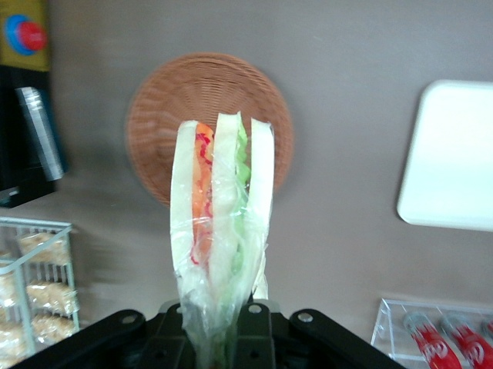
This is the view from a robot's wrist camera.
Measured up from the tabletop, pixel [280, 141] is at 1.7in.
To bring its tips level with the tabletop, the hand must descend 17.1in.
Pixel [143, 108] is 1.5in above the tabletop.
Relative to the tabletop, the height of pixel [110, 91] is 0.0in.
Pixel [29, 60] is 2.3in above the tabletop.
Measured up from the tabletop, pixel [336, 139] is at 0.0in.
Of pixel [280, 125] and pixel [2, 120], pixel [280, 125] is lower.
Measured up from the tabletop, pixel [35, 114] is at 4.0in.
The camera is 22.5in above the tabletop.
